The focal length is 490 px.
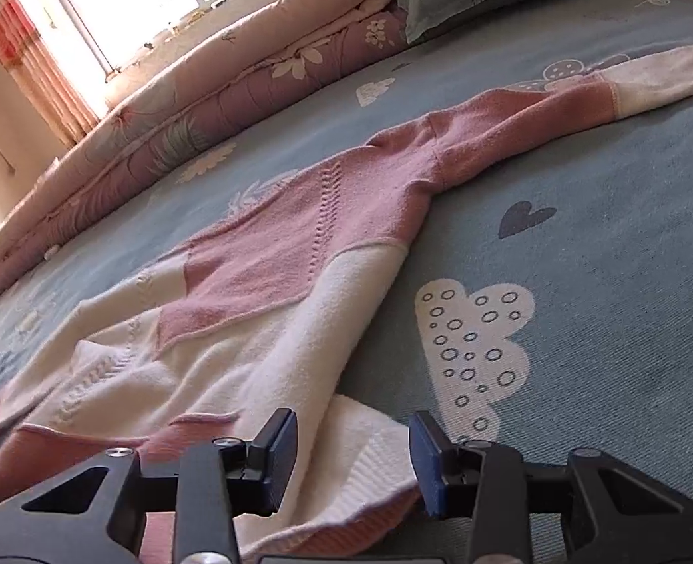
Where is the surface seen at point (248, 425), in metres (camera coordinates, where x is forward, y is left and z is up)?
(0.268, 0.055, -0.080)

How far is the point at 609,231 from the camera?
264 millimetres

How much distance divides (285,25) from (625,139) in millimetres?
859

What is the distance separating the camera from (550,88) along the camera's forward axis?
47.4 centimetres

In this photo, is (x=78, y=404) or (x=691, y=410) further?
(x=78, y=404)

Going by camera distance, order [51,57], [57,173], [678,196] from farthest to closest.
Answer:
[51,57], [57,173], [678,196]

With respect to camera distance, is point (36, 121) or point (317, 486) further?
point (36, 121)

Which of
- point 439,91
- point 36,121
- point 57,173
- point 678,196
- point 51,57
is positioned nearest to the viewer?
point 678,196

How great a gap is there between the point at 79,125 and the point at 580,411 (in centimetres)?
292.5

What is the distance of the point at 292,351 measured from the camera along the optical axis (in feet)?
0.964

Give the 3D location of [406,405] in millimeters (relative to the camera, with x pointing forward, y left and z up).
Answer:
(251, -31, -64)

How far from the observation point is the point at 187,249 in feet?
1.857

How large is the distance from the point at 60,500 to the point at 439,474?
73 mm

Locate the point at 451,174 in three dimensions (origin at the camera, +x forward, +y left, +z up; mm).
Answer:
(385, -84, 86)

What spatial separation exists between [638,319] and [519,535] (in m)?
0.191

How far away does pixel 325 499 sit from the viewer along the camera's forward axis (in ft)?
0.672

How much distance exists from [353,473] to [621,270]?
17.5 cm

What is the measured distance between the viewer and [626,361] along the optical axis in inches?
7.84

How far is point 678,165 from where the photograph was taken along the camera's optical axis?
0.888 feet

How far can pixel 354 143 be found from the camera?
1.961ft

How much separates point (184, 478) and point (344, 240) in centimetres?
31.1

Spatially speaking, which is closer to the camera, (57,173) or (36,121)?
(57,173)

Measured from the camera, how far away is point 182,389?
349mm
